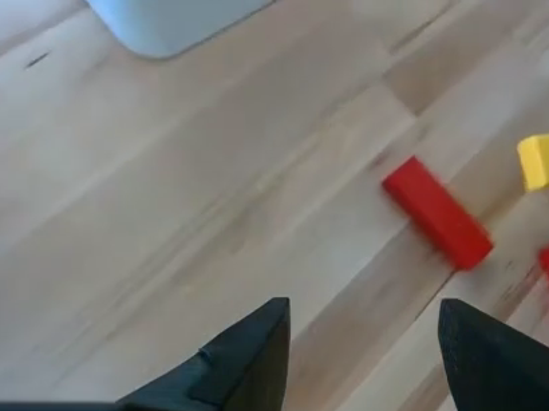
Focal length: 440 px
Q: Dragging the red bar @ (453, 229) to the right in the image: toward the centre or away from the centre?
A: away from the centre
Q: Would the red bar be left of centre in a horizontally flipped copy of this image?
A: yes
